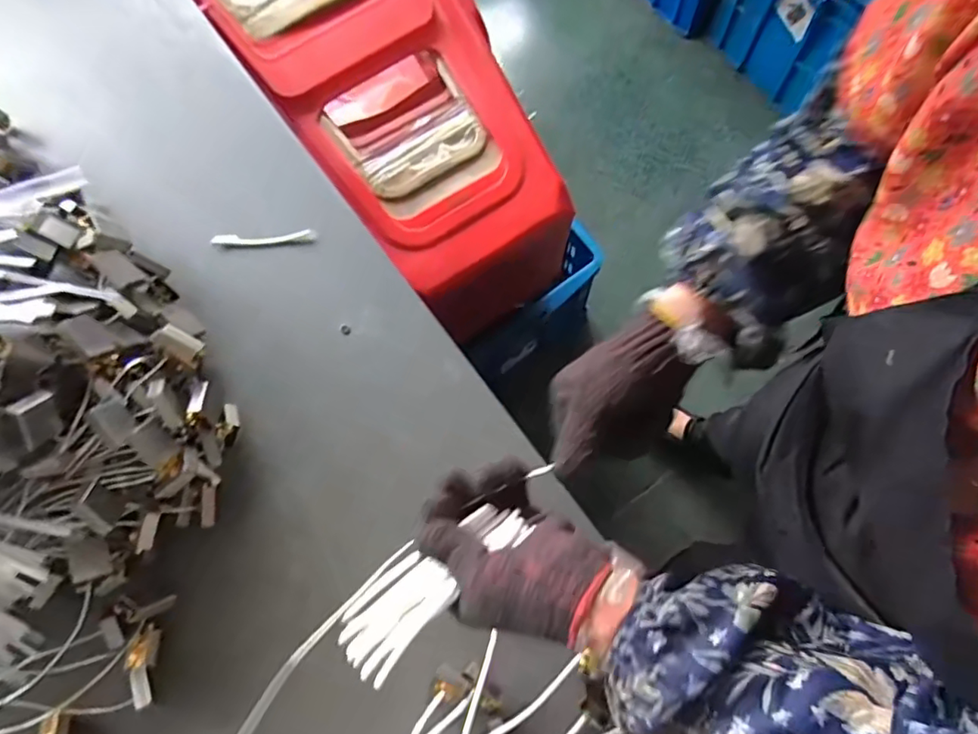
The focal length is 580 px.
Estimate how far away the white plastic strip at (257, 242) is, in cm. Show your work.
Endpoints: (211, 243), (317, 236)
Actual span: about 10.7 cm
Span in the image = sqrt((317 - 211)^2 + (243 - 236)^2) = 106 px
Depth = focal length * actual span / span in the image = 580 * 10.7 / 106 = 58.5 cm
